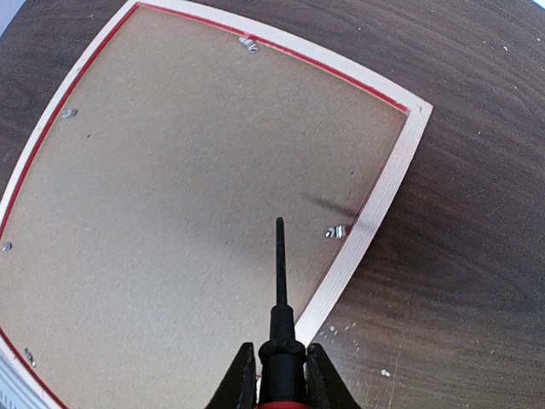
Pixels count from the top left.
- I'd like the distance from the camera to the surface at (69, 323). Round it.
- about 20 centimeters
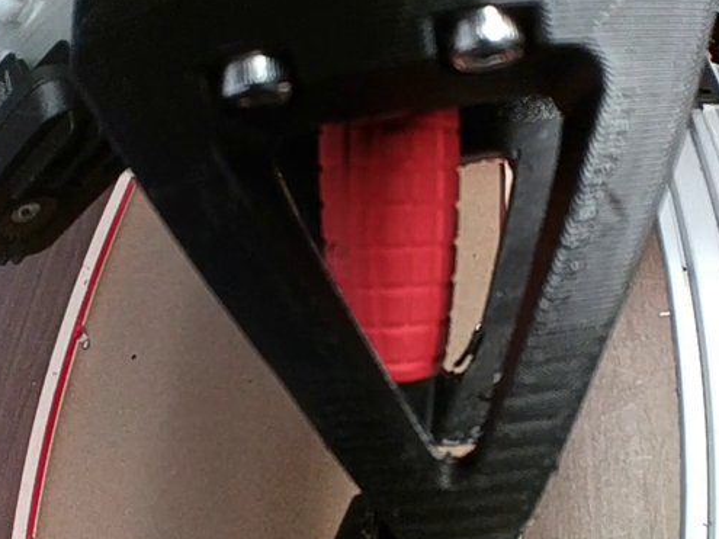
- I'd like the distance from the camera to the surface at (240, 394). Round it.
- about 28 centimeters
